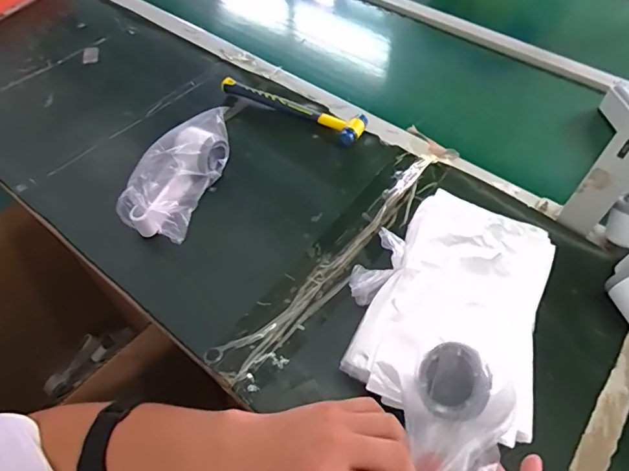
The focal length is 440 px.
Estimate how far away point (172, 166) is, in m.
0.545
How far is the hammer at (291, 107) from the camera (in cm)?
69.6
